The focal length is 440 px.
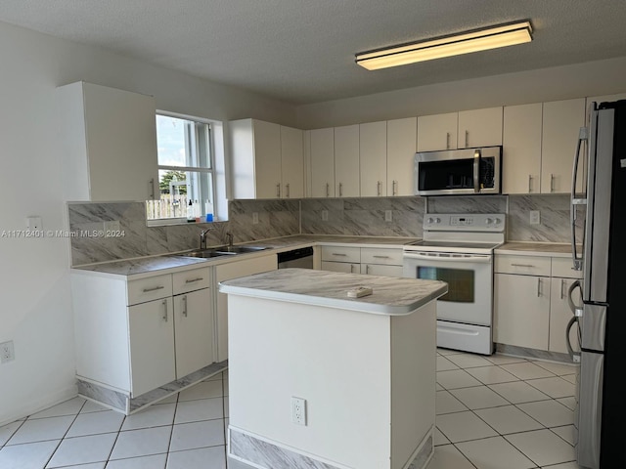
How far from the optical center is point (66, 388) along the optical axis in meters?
3.04

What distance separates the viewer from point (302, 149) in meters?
4.95

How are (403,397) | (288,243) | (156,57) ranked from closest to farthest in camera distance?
(403,397) < (156,57) < (288,243)

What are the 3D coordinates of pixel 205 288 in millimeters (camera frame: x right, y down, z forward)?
(-815, 413, 3324)

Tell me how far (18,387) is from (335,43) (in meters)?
3.13

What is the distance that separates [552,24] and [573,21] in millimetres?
122

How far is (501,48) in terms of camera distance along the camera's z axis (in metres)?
3.35

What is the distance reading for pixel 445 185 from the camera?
13.3 ft

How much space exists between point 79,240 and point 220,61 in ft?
5.72

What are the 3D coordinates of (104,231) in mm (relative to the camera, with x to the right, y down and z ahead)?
(-1551, -25, 3246)

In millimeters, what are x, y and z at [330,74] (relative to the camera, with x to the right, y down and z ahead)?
(155, -1451, 3965)

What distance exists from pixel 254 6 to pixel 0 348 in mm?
2581

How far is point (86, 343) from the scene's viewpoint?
9.94 ft

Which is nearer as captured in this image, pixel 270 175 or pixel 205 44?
pixel 205 44

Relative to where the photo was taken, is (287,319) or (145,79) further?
(145,79)

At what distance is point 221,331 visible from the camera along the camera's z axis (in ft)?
11.4

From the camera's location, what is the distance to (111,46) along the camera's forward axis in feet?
10.3

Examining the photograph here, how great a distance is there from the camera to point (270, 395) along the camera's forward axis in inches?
85.3

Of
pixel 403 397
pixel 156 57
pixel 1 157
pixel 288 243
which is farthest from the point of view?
pixel 288 243

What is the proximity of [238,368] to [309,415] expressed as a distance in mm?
458

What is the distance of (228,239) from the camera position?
4.31 m

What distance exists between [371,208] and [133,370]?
3.02m

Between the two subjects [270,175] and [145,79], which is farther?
[270,175]
